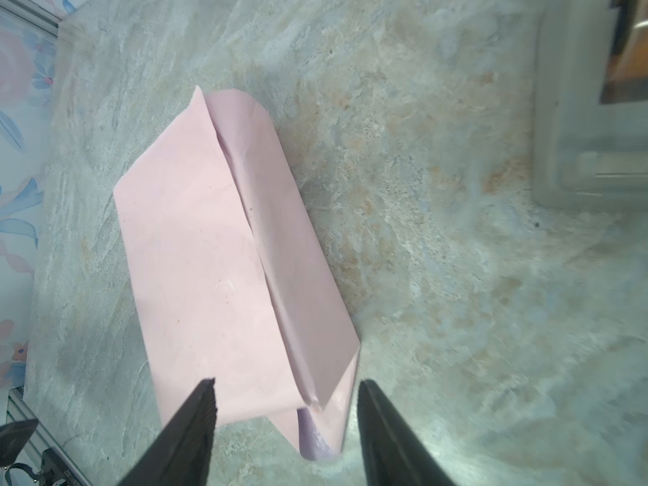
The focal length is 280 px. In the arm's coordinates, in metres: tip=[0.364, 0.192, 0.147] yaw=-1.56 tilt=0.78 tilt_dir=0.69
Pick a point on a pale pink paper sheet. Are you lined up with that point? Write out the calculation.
Pale pink paper sheet: at (217, 232)
Where the gripper would land if lowered straight down: (379, 325)
Error right in the picture ≈ -0.084 m
Error up in the picture ≈ 0.063 m
Picture right, in the arm's axes = (cos(yaw), sin(yaw)) = (cos(-1.56), sin(-1.56)) = (0.011, -1.000)
Picture up, in the arm's axes = (-sin(yaw), cos(yaw)) = (1.000, 0.011)
Move = error right · picture right + error up · picture up = -0.084 · (0.011, -1.000) + 0.063 · (1.000, 0.011) = (0.062, 0.085) m
New position = tip + move = (0.364, 0.192) + (0.062, 0.085) = (0.426, 0.277) m
Distance to move = √(0.062² + 0.085²) = 0.105 m
Lined up (within 0.02 m)? 0.105 ≥ 0.02, so no
